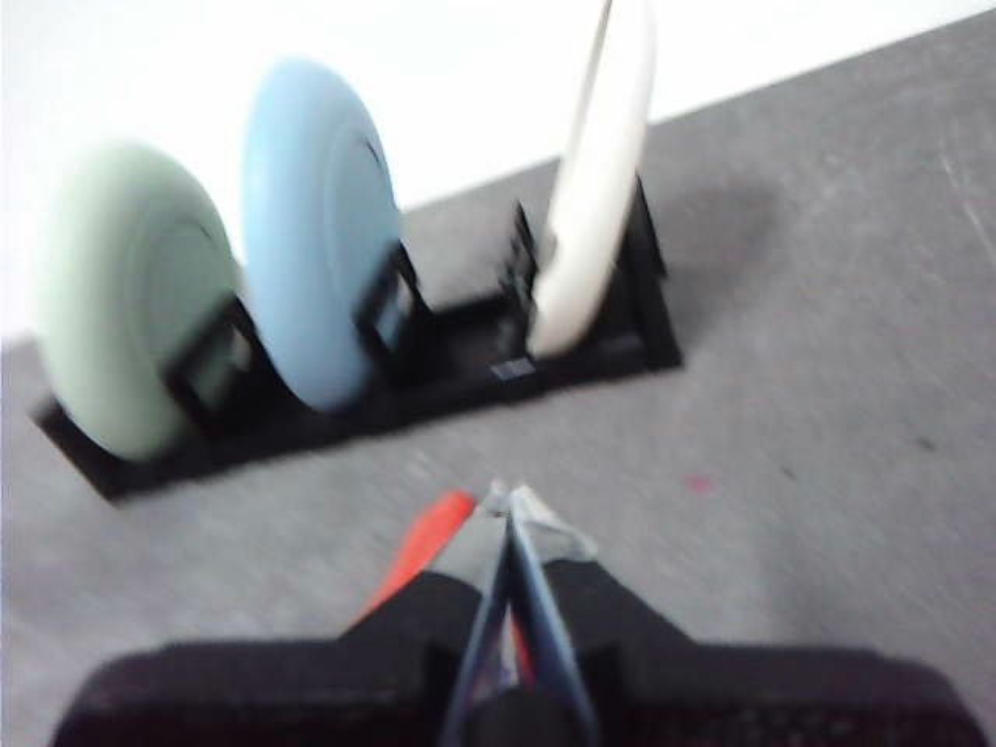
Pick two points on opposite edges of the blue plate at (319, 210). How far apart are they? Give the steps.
Actual size ≈ 18.0 cm
Edge pixels: (321, 67), (321, 410)
Size in pixels = 410 - 67 = 343 px
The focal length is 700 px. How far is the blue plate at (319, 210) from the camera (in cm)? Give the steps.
Distance = focal length × actual size / size in pixels = 700 × 18.0 / 343 = 36.7 cm
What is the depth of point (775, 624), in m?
0.24
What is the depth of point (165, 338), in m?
0.43
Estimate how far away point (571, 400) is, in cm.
39.1
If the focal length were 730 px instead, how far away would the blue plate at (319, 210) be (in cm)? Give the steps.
Distance = focal length × actual size / size in pixels = 730 × 18.0 / 343 = 38.3 cm
